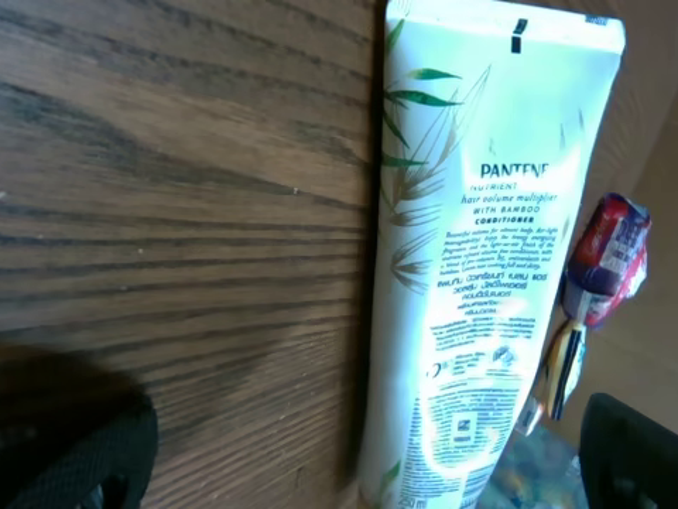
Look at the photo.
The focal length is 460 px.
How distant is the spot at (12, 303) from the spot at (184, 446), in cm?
6.0 centimetres
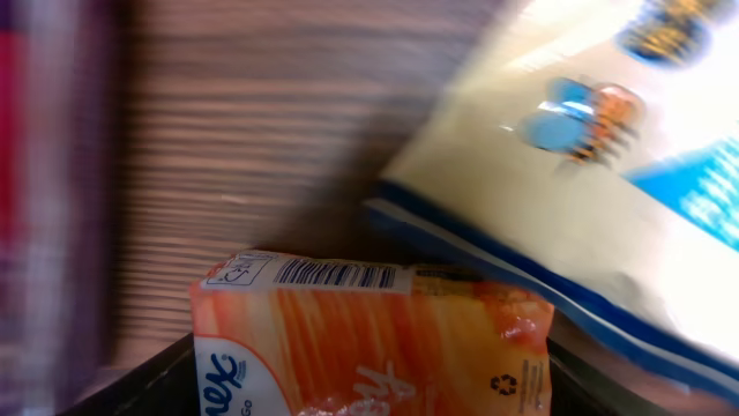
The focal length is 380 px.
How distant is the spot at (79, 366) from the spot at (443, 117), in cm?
11.4 centimetres
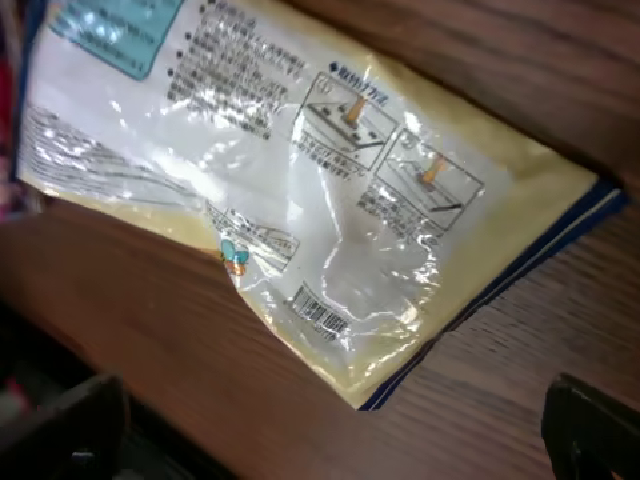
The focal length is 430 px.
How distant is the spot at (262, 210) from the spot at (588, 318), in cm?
12.4 centimetres
